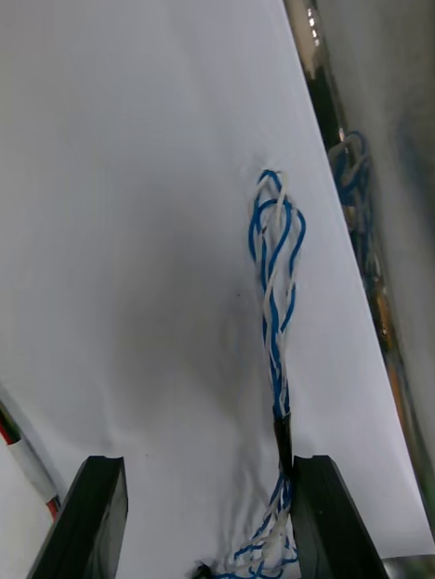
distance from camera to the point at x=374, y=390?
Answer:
The depth of the point at x=374, y=390 is 0.114 m.
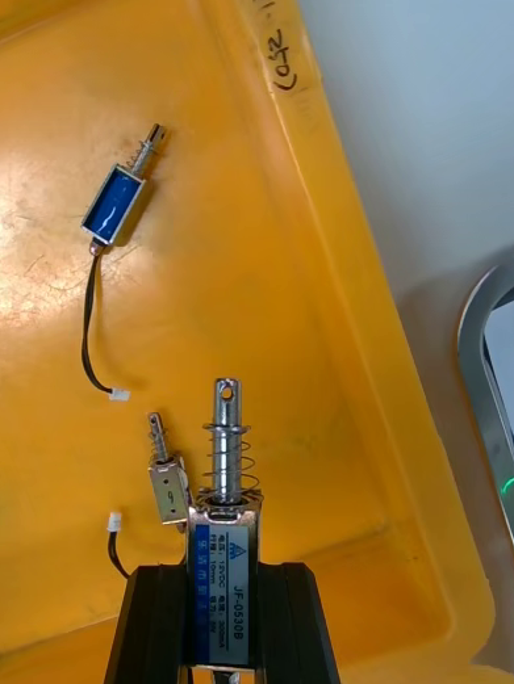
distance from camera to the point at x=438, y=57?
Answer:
The depth of the point at x=438, y=57 is 0.213 m.
